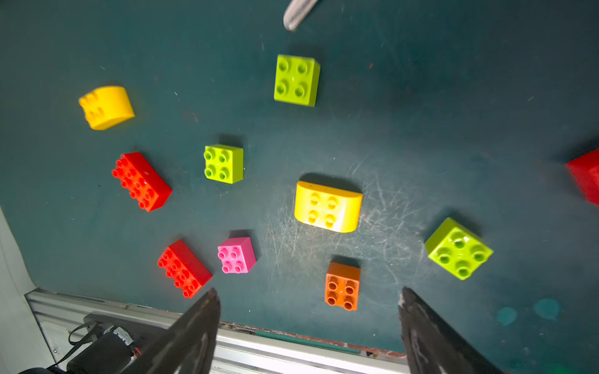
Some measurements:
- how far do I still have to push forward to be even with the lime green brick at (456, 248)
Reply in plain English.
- Projected onto the approach axis, the distance from the fingertips to the lime green brick at (456, 248) comes to 6.1 centimetres.
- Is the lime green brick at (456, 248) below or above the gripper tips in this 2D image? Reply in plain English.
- In the 2D image, the lime green brick at (456, 248) is above the gripper tips.
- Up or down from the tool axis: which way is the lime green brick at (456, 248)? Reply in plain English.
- To aim directly at the lime green brick at (456, 248), the end effector must shift, in its own frame, down.
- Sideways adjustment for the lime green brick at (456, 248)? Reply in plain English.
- Seen from the wrist camera, the lime green brick at (456, 248) is offset from the fingertips by 11.5 centimetres to the right.
